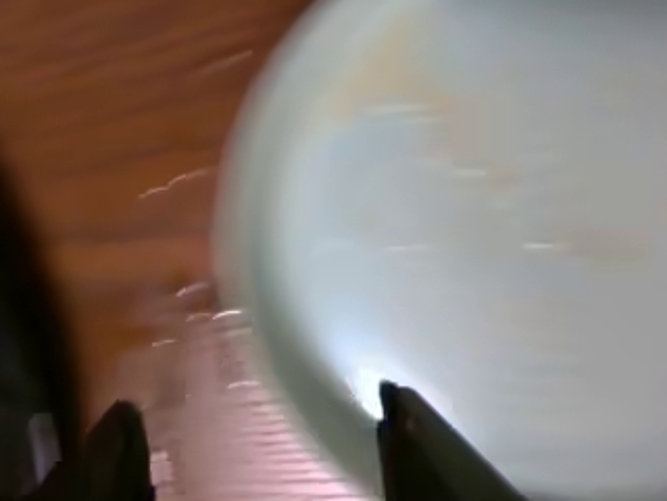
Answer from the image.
The distance of the surface at <549, 15> from the top plate at <586, 224> is about six centimetres.
The distance of the surface at <322, 276> from the surface at <517, 147> is about seven centimetres.
The distance of the surface at <63, 72> from the surface at <334, 335> is about thirteen centimetres.
The distance of the surface at <374, 437> from the surface at <580, 445> is about six centimetres.
The top plate at <586, 224> lies at roughly twenty centimetres from the camera.
From the viewpoint of this photo, the surface at <580, 445> is twenty-two centimetres away.
Checking the surface at <322, 276> against the surface at <549, 15>, the one with less depth is the surface at <549, 15>.
Seen from the camera, the surface at <334, 335> lies at a depth of twenty-three centimetres.
